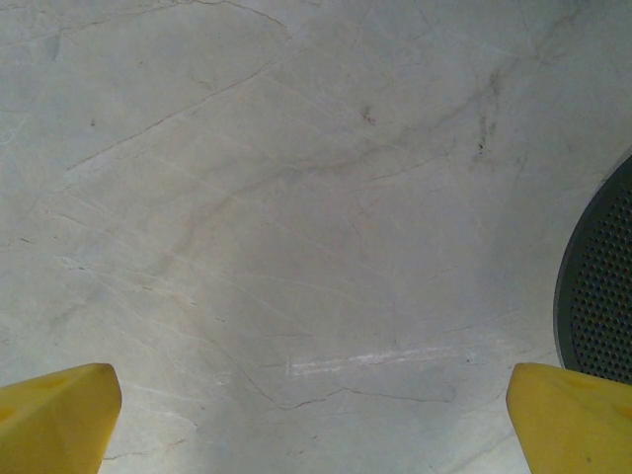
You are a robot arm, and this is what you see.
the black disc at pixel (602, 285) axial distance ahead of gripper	10.1 cm.
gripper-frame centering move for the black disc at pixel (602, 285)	Right by 15.2 cm and down by 3.8 cm.
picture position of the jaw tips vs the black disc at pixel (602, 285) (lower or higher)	Lower.
